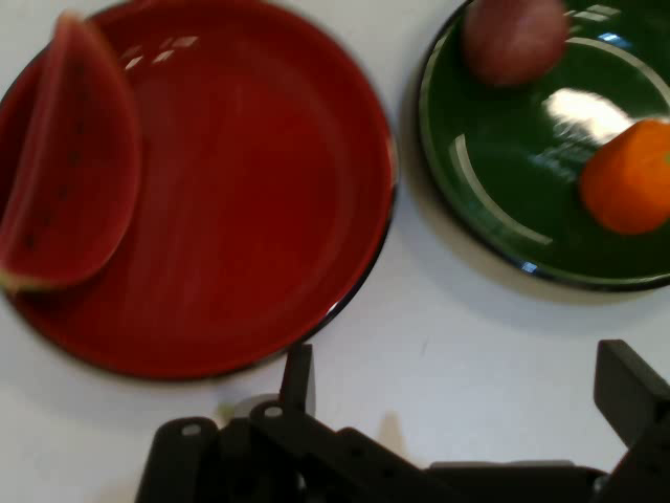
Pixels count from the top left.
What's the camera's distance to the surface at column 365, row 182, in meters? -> 0.399 meters
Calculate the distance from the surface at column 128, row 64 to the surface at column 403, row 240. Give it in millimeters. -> 216 millimeters
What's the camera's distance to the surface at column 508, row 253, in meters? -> 0.378 meters
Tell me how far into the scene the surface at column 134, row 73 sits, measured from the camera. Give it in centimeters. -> 42.5 centimeters
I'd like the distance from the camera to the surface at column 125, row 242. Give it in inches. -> 15.5 inches
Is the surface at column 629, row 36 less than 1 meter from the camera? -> yes
